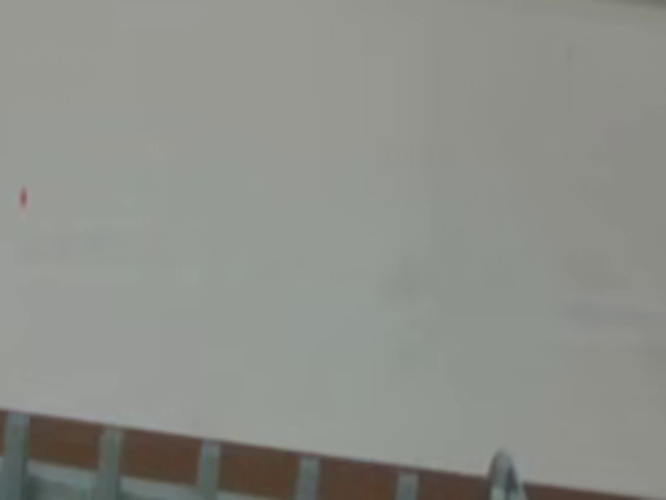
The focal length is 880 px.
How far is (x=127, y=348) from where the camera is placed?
2.094ft

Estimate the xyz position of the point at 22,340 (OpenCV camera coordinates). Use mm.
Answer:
(-230, 67, 636)

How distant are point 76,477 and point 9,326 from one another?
158 millimetres

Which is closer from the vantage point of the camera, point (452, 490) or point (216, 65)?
point (216, 65)

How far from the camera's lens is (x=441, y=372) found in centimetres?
64.6

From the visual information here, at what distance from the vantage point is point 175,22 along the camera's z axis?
0.582 m

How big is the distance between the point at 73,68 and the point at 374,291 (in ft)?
0.854

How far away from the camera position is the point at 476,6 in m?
0.584

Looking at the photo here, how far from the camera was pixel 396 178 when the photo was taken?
61.0cm

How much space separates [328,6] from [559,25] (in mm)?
154

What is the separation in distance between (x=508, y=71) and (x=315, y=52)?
131 mm

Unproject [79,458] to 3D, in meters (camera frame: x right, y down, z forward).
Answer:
(-0.178, 0.145, 0.601)

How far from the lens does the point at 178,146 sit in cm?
60.2

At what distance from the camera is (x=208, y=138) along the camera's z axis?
1.973 feet

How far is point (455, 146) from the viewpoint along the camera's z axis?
1.986ft

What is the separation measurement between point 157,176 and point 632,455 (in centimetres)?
40.8

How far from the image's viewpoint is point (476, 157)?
608mm

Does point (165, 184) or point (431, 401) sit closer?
point (165, 184)

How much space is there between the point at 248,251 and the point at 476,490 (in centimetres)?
24.2

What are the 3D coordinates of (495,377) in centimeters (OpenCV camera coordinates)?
(11.8, 9.4, 64.7)
